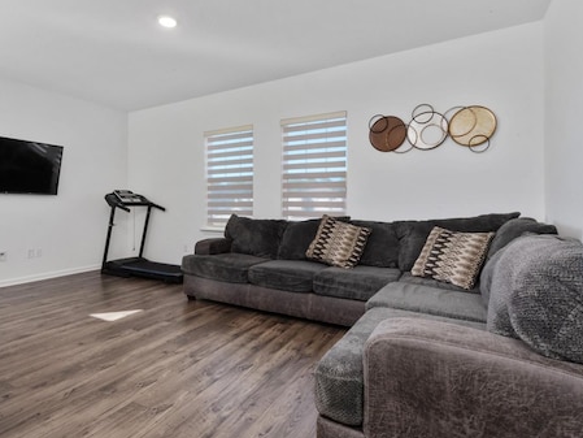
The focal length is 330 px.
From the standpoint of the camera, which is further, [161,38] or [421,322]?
[161,38]

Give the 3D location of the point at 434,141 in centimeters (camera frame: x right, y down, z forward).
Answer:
(135, -76, 327)

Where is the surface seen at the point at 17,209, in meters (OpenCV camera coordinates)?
(-3.46, -0.12, 3.79)

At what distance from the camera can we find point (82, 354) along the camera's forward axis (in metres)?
2.14

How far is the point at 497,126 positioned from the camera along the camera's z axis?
307cm

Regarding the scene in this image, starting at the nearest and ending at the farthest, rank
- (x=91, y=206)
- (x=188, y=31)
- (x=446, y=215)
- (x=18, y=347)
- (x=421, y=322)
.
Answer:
1. (x=421, y=322)
2. (x=18, y=347)
3. (x=188, y=31)
4. (x=446, y=215)
5. (x=91, y=206)

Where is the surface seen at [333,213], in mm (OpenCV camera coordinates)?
(444, -73, 3783)

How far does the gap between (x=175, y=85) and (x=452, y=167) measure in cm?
335

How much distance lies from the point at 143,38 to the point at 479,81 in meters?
3.11

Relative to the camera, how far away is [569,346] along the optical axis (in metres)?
0.89

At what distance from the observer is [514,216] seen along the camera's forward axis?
2.84 metres

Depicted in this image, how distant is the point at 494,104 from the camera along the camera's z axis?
308 cm

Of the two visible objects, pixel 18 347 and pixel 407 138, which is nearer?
pixel 18 347

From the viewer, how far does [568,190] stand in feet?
7.66

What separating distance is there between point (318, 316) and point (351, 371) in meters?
1.69

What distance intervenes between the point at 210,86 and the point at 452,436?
4.21 meters

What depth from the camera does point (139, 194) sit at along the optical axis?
508 centimetres

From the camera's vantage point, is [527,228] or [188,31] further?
[188,31]

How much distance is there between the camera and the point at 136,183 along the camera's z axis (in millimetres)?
5128

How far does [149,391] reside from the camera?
177cm

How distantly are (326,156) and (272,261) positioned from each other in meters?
1.37

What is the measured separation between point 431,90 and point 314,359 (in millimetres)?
2681

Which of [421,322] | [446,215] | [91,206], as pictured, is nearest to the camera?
[421,322]
